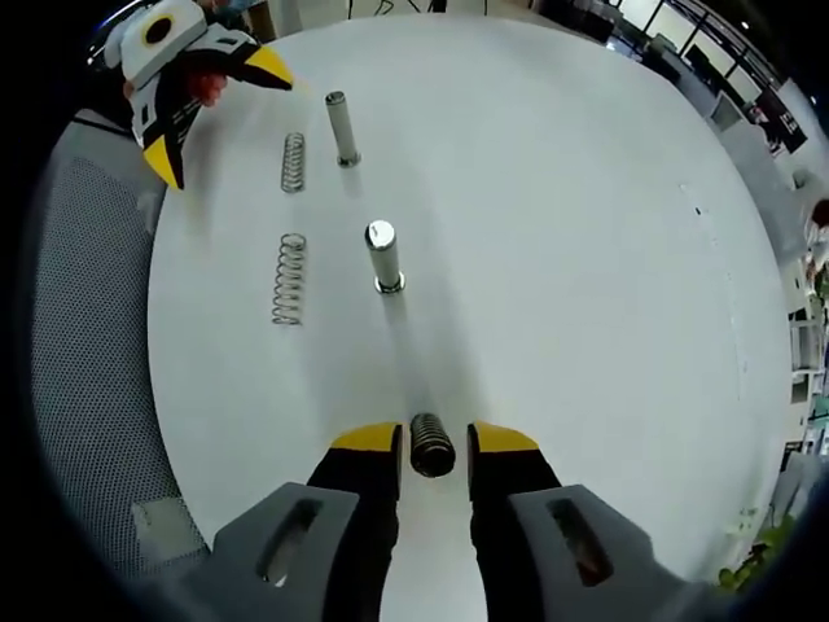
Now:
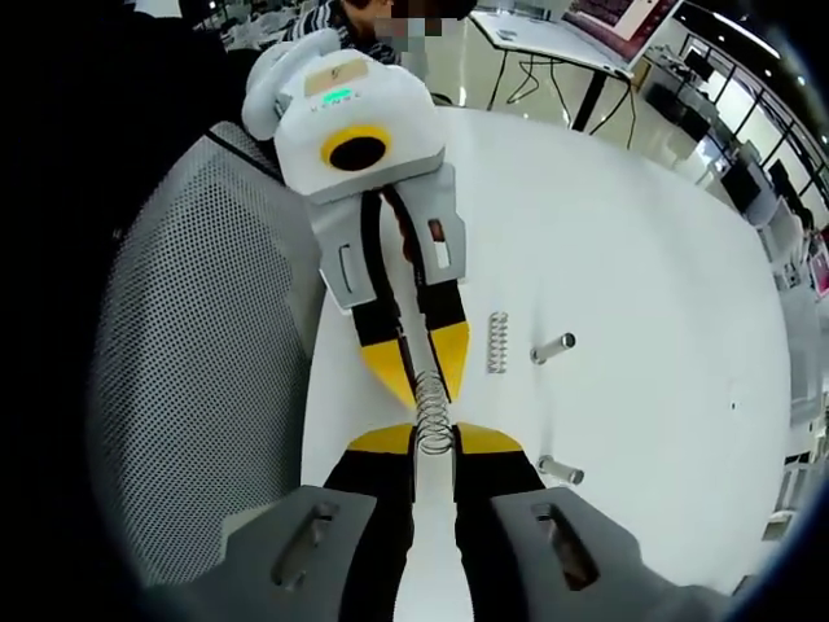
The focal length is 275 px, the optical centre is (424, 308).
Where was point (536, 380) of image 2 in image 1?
[346, 183]
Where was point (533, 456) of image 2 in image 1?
[362, 272]
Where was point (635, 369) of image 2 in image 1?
[504, 151]
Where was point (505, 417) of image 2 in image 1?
[311, 233]
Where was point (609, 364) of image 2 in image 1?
[456, 149]
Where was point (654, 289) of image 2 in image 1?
[513, 90]
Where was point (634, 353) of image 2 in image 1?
[495, 137]
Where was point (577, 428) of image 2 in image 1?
[424, 222]
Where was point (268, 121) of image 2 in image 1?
moved
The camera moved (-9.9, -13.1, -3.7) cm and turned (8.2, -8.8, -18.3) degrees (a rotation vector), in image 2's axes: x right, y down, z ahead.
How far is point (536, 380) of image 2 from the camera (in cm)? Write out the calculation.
In image 1: (346, 183)
Lens distortion: too large to triangulate
Depth by eye ≈ 22.1 cm
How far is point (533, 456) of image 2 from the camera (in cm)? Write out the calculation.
In image 1: (362, 272)
Lens distortion: too large to triangulate
Depth by eye ≈ 19.6 cm
